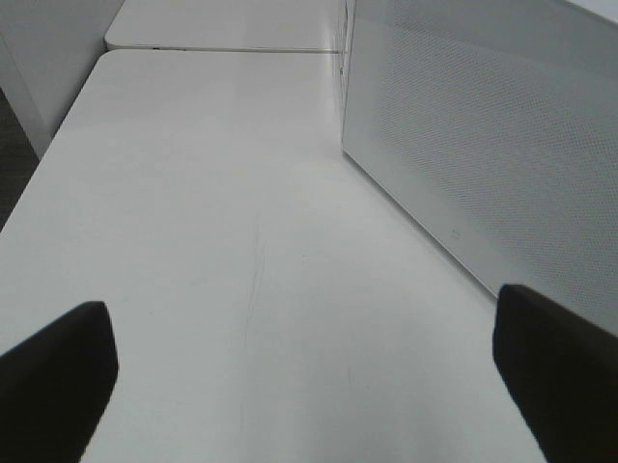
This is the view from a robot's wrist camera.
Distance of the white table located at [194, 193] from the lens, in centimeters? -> 50.6 cm
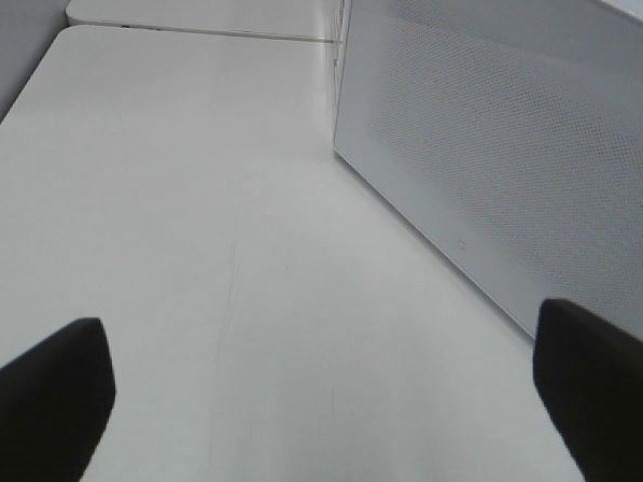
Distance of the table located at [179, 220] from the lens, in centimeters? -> 49.1 cm
